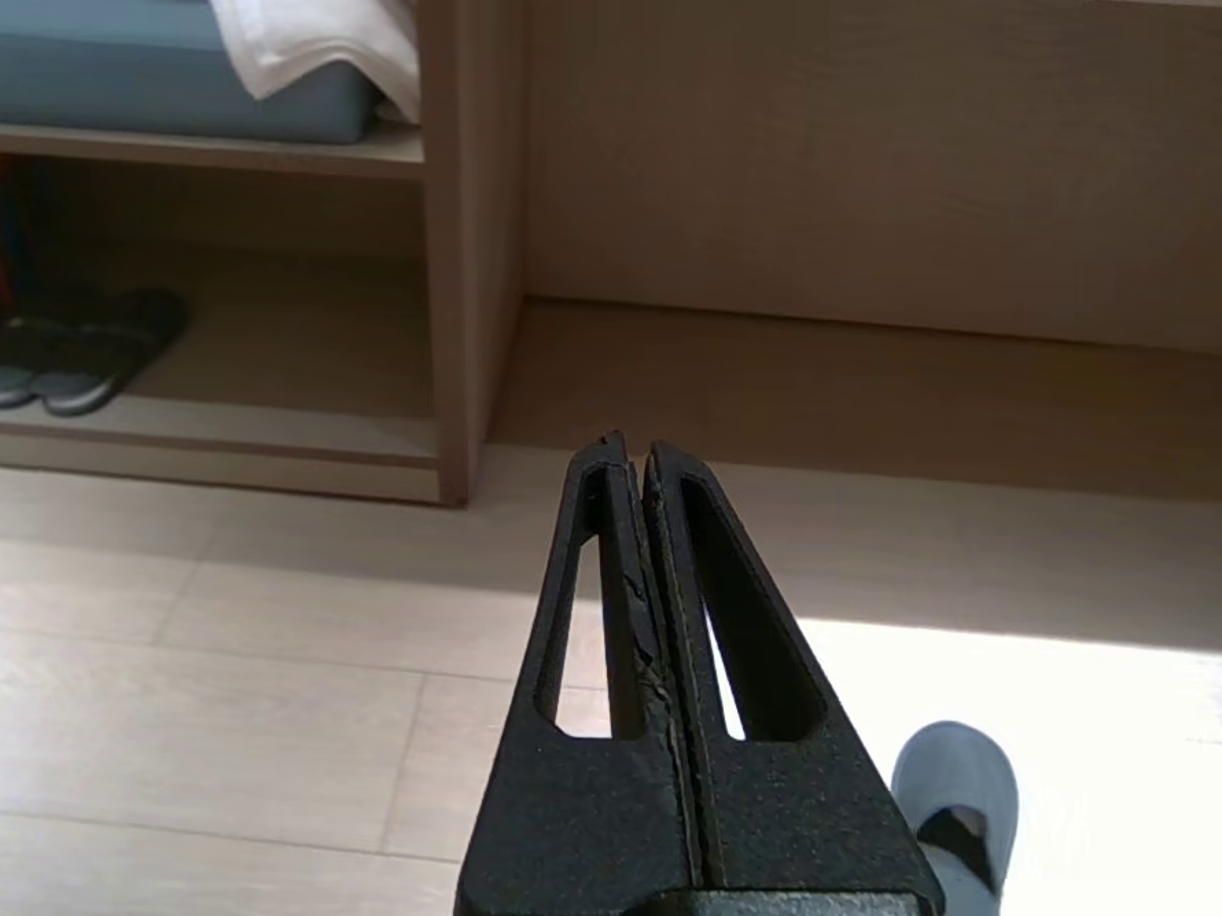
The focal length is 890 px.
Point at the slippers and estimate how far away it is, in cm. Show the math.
Position in the image: (956, 798)
Edge pixels: (932, 724), (999, 913)
Size in pixels = √((999 − 932)² + (913 − 724)²) = 201 px
True size ≈ 17.2 cm
Distance from the camera = focal length × true size / size in pixels = 890 × 17.2 / 201 = 76.2 cm
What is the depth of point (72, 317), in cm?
118.7
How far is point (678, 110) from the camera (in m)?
1.278
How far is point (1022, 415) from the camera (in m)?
1.288
